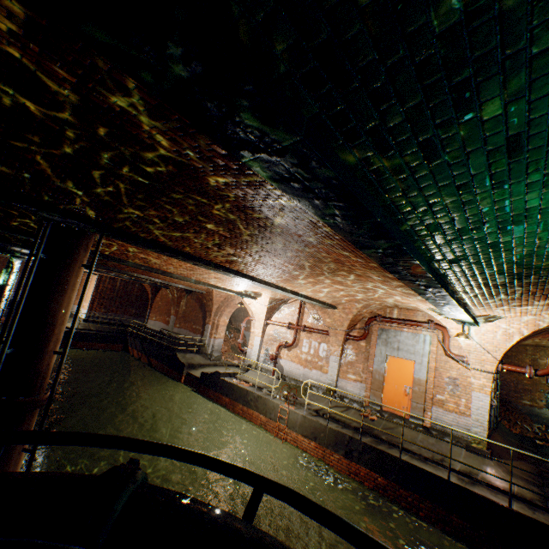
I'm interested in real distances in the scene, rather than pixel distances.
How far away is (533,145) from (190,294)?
22.1 metres

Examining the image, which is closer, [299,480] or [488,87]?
[488,87]

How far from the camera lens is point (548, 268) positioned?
13.2ft

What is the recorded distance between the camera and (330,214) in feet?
8.63

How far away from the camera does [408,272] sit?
409cm

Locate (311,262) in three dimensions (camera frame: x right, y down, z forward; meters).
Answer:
(0.89, -0.30, 6.58)

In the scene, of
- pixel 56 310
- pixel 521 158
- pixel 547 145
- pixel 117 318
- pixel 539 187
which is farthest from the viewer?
pixel 117 318

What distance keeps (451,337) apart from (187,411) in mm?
13675

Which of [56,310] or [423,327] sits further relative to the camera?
[423,327]

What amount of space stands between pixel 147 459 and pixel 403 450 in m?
12.7

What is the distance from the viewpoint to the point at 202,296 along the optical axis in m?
19.4

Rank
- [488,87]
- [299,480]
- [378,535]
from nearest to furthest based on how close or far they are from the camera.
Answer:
[488,87] → [378,535] → [299,480]

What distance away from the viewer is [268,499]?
10.6m

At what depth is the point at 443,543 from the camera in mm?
7117

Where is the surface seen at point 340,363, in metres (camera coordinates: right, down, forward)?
(2.98, 4.03, 12.46)

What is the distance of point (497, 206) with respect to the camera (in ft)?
8.39

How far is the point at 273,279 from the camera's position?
27.9ft

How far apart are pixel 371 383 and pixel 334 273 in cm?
651

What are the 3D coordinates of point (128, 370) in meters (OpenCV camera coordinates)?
(-11.11, 7.26, 20.84)

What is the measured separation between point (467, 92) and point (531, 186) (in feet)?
4.34

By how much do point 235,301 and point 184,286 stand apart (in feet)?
11.1

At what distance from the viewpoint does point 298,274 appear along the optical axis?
7.93m

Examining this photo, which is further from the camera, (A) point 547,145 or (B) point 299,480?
(B) point 299,480
